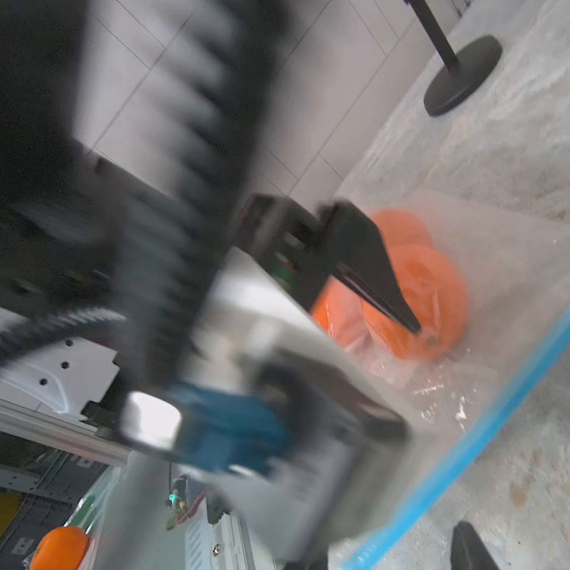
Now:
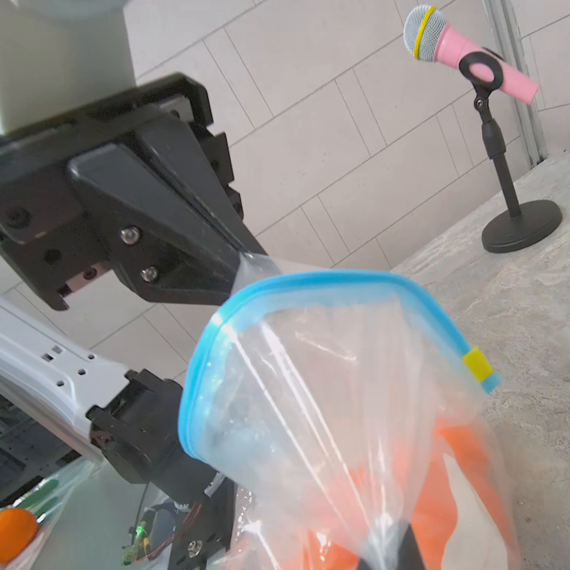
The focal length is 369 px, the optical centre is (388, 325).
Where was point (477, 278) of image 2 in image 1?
[429, 146]
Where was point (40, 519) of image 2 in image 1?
[88, 530]
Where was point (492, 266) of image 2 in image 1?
[441, 128]
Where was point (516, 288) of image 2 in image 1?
[470, 137]
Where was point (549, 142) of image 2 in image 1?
out of view
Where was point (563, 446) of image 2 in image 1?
[548, 256]
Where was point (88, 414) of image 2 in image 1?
moved
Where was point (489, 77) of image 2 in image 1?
out of view
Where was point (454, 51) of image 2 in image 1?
out of view
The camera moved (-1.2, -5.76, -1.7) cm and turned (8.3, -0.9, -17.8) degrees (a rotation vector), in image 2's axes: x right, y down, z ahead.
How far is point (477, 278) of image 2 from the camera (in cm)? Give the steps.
In image 1: (429, 146)
Lens distortion: small, but non-square pixels can throw off triangulation
Depth ≈ 53.3 cm
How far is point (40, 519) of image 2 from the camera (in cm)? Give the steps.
In image 1: (88, 530)
Lens distortion: small, but non-square pixels can throw off triangulation
Depth ≈ 61.6 cm
